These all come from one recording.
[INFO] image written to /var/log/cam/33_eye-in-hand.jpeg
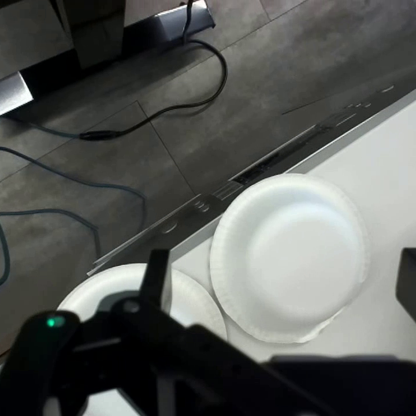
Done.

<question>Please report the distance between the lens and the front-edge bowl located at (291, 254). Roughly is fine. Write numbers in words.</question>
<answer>Thirty-four centimetres</answer>
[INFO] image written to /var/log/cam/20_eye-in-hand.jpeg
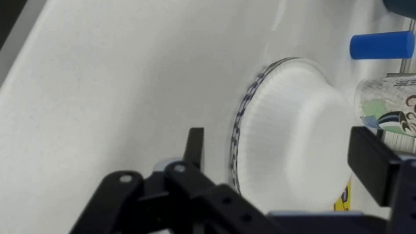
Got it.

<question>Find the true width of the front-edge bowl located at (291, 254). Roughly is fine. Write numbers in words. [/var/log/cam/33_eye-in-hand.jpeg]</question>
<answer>Fifteen centimetres</answer>
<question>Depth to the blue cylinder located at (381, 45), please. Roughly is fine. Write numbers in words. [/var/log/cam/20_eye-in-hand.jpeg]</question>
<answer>Thirty-five centimetres</answer>
